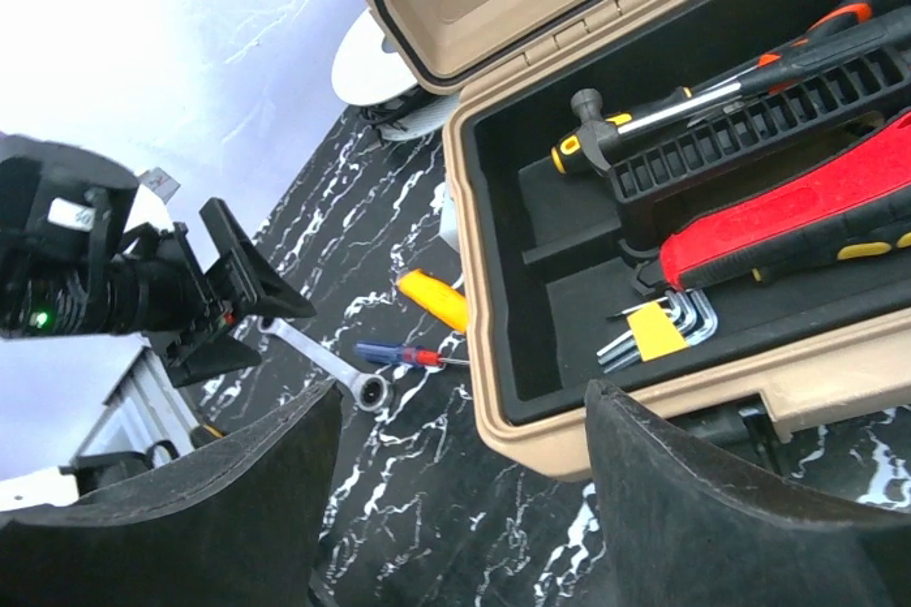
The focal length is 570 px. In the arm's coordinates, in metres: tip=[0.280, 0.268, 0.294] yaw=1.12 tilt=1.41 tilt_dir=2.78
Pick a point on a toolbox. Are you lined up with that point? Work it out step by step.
Toolbox: at (868, 335)
Spot straight below the gripper: (679, 530)
Gap right in the image ≈ 0.107 m
Gap up in the image ≈ 0.033 m
Image right, in the arm's axes = (cos(yaw), sin(yaw)) = (cos(1.12), sin(1.12)) = (0.436, 0.900)
Image up, in the arm's axes = (-sin(yaw), cos(yaw)) = (-0.900, 0.436)
Move = gap right × image right + gap up × image up = 0.107 × (0.436, 0.900) + 0.033 × (-0.900, 0.436) = (0.017, 0.111) m
Target = tip + move = (0.280, 0.268) + (0.017, 0.111) = (0.297, 0.379) m
Distance to move = √(0.017² + 0.111²) = 0.112 m
Lined up (within 0.02 m)? 0.112 ≥ 0.02, so no
